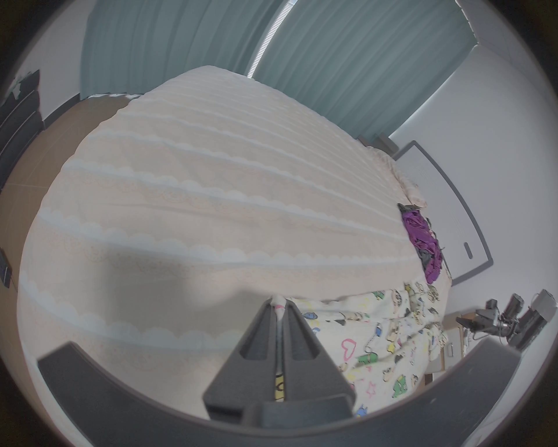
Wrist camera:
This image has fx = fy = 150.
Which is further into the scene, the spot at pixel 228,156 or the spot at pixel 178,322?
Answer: spot at pixel 228,156
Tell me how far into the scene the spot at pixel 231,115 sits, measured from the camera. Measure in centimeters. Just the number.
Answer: 30.3
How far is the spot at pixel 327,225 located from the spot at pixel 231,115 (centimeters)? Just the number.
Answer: 33.0
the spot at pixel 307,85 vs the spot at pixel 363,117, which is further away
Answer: spot at pixel 363,117
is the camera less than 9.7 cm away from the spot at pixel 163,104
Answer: No.
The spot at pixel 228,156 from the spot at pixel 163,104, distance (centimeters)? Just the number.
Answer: 22.0
